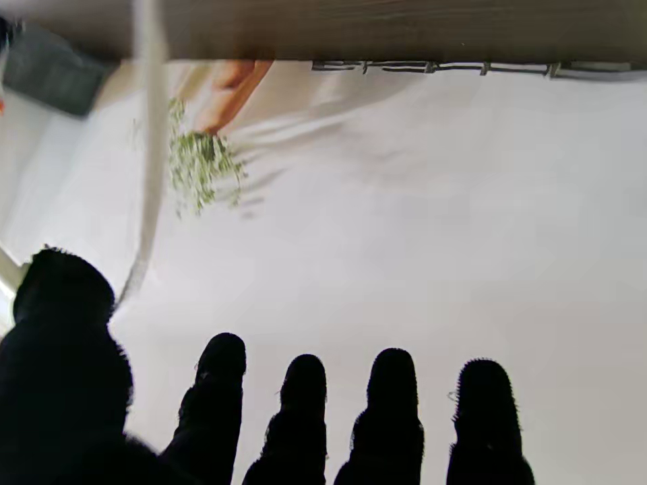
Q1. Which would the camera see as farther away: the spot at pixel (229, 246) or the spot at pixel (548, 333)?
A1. spot at pixel (229, 246)

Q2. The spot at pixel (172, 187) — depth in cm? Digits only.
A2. 45.6

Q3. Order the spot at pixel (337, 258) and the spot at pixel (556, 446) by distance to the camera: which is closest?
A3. spot at pixel (556, 446)

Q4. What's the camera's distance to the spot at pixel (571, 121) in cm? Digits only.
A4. 29.5

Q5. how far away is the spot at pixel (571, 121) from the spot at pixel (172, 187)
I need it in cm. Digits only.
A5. 40.7

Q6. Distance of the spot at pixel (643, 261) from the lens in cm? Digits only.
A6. 25.8

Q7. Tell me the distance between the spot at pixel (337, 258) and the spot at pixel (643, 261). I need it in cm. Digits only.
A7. 21.2

